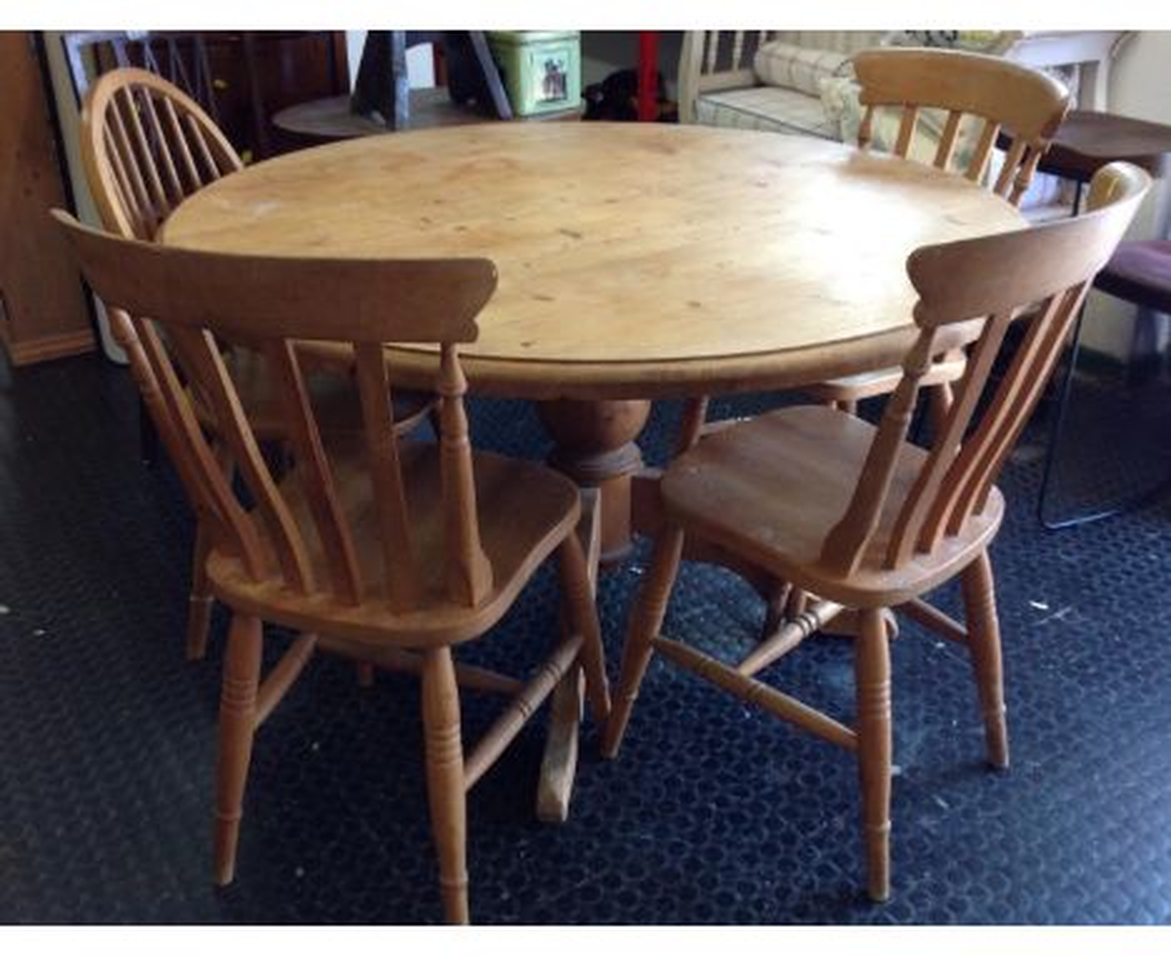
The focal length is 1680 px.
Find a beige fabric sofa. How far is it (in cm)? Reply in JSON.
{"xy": [799, 101], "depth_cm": 399.1}
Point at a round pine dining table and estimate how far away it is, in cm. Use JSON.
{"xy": [619, 274], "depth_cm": 215.2}
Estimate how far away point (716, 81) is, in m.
4.159
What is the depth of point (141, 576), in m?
2.932
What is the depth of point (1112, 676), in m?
2.663
